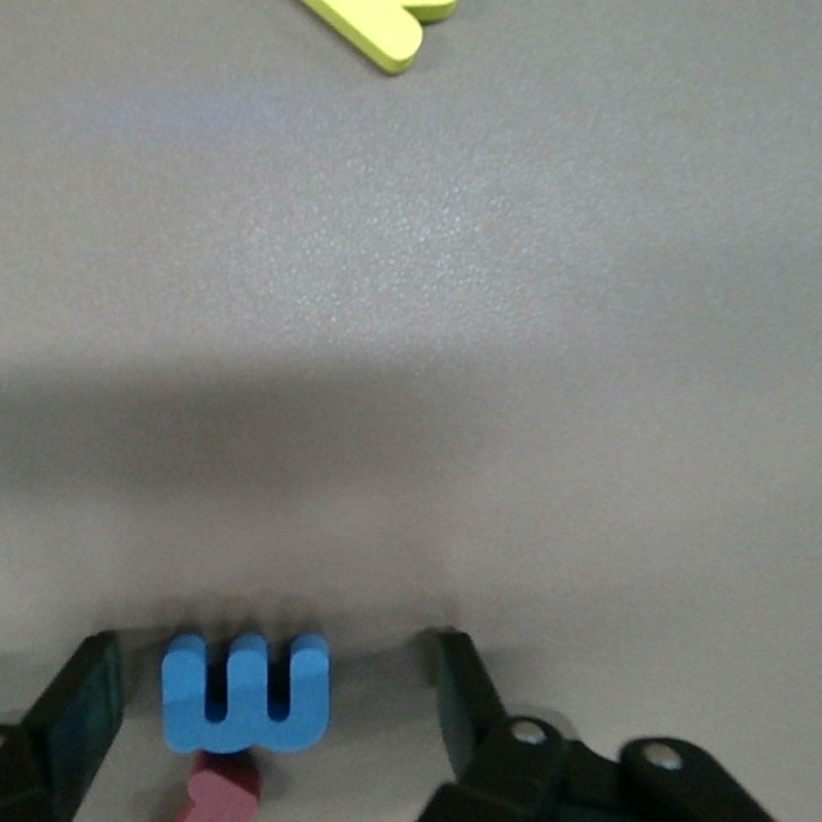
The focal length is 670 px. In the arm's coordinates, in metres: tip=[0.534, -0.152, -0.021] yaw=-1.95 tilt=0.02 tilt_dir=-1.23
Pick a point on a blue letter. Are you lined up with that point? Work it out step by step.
Blue letter: pixel (247, 692)
Spot straight below the gripper: (278, 654)
Gap right in the picture ≈ -0.006 m
Gap up in the picture ≈ 0.003 m
Picture right, in the arm's axes = (cos(yaw), sin(yaw)) = (cos(-1.95), sin(-1.95)) = (-0.370, -0.929)
Picture up, in the arm's axes = (-sin(yaw), cos(yaw)) = (0.929, -0.370)
Move = gap right × picture right + gap up × picture up = -0.006 × (-0.370, -0.929) + 0.003 × (0.929, -0.370) = (0.005, 0.004) m
New position = tip + move = (0.534, -0.152) + (0.005, 0.004) = (0.539, -0.148) m
Distance to move = √(0.005² + 0.004²) = 0.006 m
Lined up (within 0.02 m)? 0.006 < 0.02, so yes
